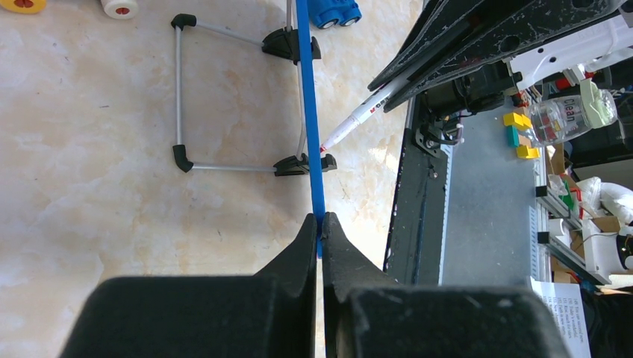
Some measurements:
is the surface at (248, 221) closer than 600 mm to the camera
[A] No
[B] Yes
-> B
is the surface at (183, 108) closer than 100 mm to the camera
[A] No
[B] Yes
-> A
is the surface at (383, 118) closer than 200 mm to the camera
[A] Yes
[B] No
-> B
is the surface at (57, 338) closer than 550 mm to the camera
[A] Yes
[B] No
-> A
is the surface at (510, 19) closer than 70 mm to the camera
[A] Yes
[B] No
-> B
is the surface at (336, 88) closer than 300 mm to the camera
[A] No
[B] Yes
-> A
